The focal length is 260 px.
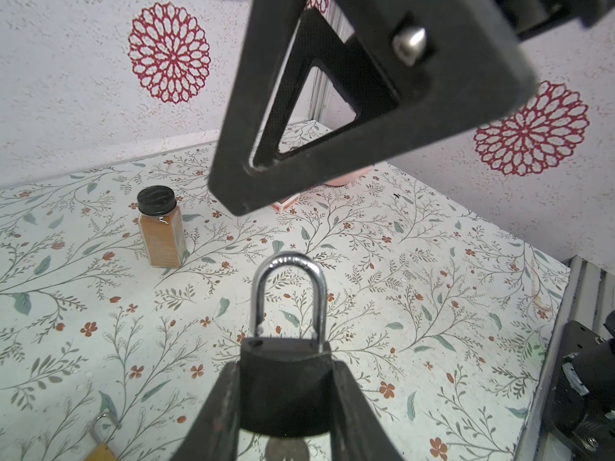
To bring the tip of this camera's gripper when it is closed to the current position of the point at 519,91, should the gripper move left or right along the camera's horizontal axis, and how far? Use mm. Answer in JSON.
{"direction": "right", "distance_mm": 51}

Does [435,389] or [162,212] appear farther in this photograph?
[435,389]

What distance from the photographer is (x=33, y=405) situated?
0.221 metres

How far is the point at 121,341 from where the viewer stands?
0.276 metres

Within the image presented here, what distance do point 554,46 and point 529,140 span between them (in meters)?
0.151

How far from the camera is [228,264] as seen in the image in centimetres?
38.0

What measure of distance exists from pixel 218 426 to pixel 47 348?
328 mm

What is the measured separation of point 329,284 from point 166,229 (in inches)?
9.37

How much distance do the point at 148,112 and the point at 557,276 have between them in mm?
867

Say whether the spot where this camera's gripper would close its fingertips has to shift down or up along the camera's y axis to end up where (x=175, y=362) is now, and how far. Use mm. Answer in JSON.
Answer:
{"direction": "down", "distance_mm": 87}

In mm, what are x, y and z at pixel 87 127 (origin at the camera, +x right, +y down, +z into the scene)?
(-433, -190, 470)

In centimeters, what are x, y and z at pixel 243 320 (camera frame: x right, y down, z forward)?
(-8.5, 10.8, 32.6)

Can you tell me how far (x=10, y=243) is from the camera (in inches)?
12.85

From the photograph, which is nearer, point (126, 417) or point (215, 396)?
point (215, 396)

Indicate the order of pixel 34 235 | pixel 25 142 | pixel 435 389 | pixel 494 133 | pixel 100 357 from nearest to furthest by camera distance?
pixel 100 357 → pixel 435 389 → pixel 34 235 → pixel 25 142 → pixel 494 133

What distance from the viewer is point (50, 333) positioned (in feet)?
0.868

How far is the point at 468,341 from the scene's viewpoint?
37.9 cm

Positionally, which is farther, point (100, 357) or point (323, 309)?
point (100, 357)

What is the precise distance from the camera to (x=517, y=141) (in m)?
0.576

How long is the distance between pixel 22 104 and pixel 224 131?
0.577m

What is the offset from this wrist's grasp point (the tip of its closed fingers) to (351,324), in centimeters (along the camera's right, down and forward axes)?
(6.6, 6.9, 26.2)

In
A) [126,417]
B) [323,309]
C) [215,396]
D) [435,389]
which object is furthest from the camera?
[435,389]

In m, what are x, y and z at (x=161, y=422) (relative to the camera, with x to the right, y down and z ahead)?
(-0.141, 0.173, 0.237)

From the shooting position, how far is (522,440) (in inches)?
12.02

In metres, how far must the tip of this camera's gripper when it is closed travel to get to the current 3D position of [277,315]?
0.256

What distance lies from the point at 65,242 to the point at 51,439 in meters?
0.243

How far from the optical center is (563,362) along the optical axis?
37.3cm
